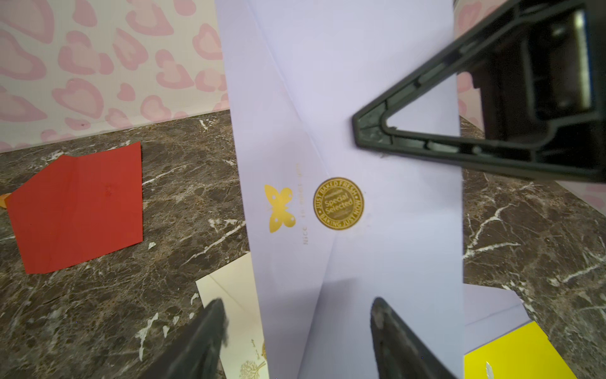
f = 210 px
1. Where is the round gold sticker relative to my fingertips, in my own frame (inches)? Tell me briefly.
0.8in to the right, 1.4in up and 1.0in forward, relative to the hand.
